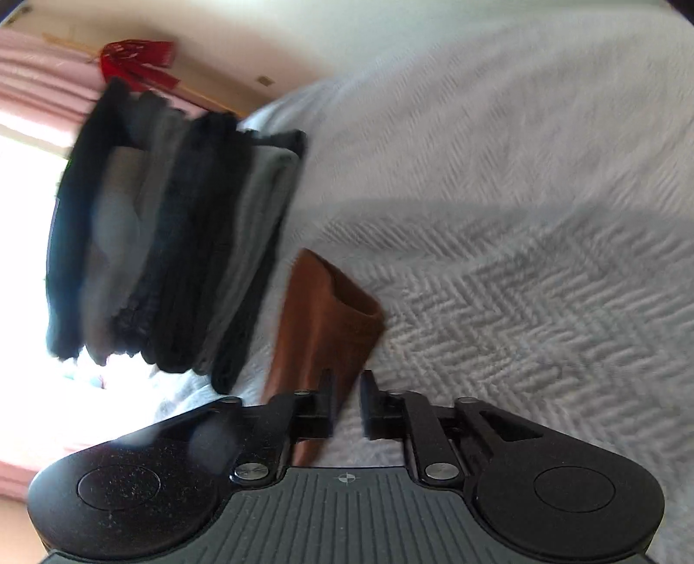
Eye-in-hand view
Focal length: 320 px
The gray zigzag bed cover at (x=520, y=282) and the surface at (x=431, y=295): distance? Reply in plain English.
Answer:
Somewhere around 5.6 centimetres.
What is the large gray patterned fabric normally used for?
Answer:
Covering a bed
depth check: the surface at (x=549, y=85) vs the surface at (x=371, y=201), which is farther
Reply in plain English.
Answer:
Looks like the surface at (x=371, y=201).
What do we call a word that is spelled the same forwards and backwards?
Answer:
It is called a palindrome.
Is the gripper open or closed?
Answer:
The gripper is open, with a gap between its two fingers.
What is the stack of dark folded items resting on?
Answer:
A gray patterned fabric surface
